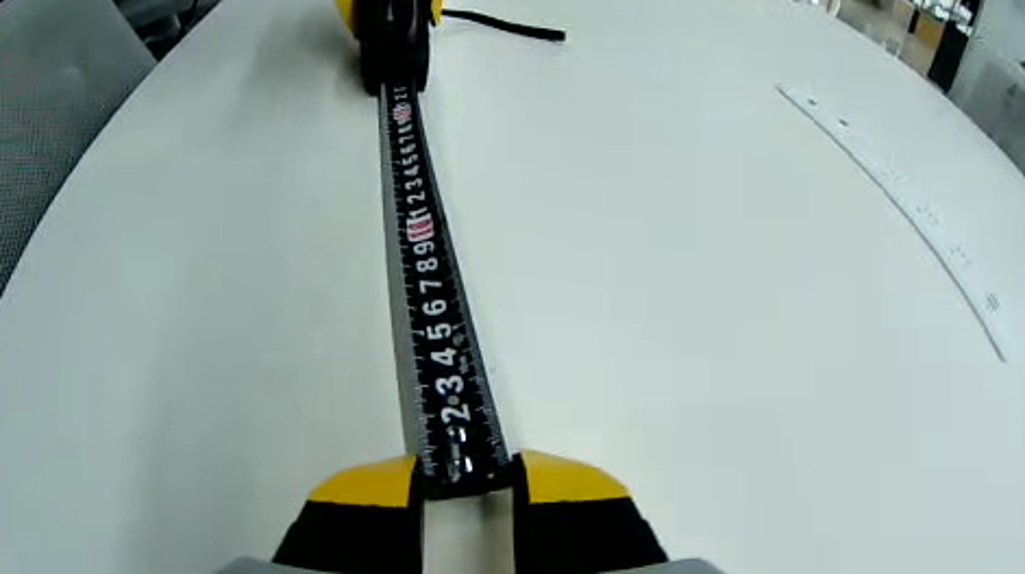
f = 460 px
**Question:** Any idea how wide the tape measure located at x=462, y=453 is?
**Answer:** ~0.026 m.

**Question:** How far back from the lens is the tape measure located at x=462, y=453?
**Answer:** ~0.120 m.

